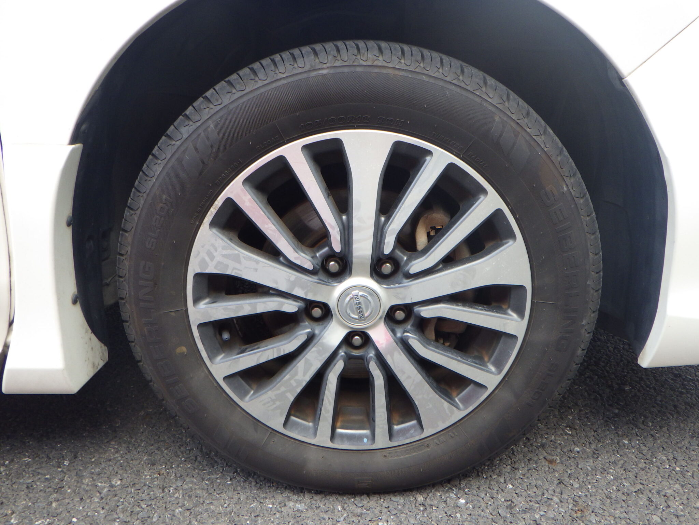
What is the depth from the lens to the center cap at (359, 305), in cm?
72.5
